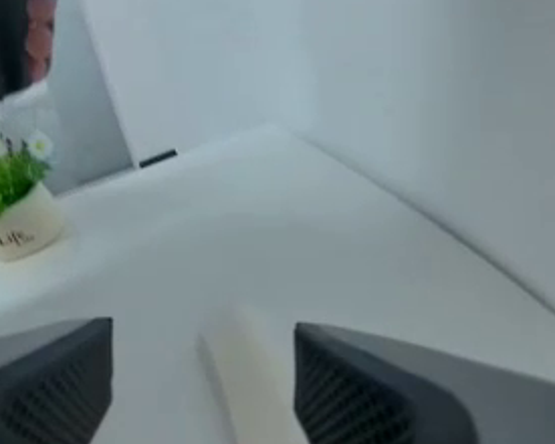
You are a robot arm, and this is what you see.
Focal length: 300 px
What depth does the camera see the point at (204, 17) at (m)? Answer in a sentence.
The camera is separated from the point at (204, 17) by 0.643 m.

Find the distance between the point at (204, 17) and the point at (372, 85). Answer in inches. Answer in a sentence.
In the real scene, the point at (204, 17) and the point at (372, 85) are separated by 21.0 in, point to point.

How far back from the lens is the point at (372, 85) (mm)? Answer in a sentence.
The camera is separated from the point at (372, 85) by 360 mm.

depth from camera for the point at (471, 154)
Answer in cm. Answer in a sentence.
Measured from the camera, the point at (471, 154) is 28.8 cm away.

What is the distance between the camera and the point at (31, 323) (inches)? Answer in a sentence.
Along the camera's viewing axis, the point at (31, 323) is 10.5 in out.

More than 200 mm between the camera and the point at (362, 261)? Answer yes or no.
yes

